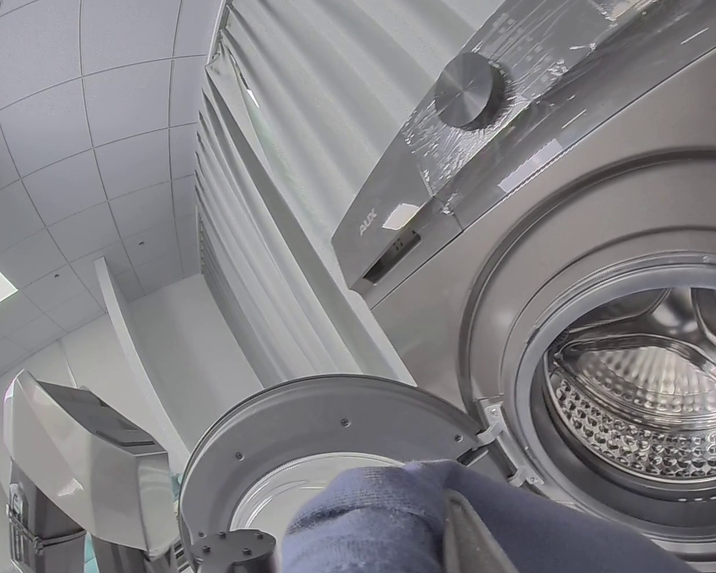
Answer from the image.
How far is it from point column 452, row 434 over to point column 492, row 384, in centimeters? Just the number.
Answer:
7.5
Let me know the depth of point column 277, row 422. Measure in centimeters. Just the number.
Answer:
31.1
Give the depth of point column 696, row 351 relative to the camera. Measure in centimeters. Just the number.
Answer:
27.6
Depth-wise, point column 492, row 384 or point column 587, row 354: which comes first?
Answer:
point column 492, row 384
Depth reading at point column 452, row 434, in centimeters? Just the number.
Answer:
29.8
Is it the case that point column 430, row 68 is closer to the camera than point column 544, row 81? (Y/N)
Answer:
N
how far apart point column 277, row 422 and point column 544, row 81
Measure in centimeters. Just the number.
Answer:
38.8
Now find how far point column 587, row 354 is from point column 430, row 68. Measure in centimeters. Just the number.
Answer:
88.7
